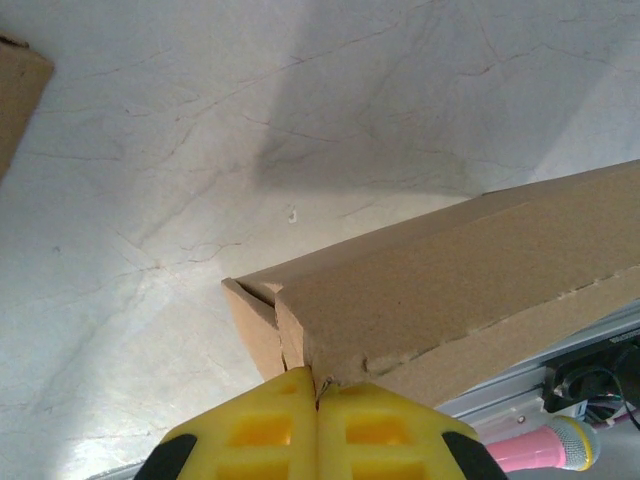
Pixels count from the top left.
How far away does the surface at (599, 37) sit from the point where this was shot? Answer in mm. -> Roughly 273 mm.
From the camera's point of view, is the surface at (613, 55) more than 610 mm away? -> No.
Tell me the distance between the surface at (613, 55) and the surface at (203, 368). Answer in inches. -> The distance is about 14.6 in.
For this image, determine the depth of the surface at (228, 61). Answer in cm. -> I'd say 20.8 cm.
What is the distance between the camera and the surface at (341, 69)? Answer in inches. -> Somewhere near 9.0 in.
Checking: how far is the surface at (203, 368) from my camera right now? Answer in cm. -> Roughly 27.6 cm from the viewpoint.
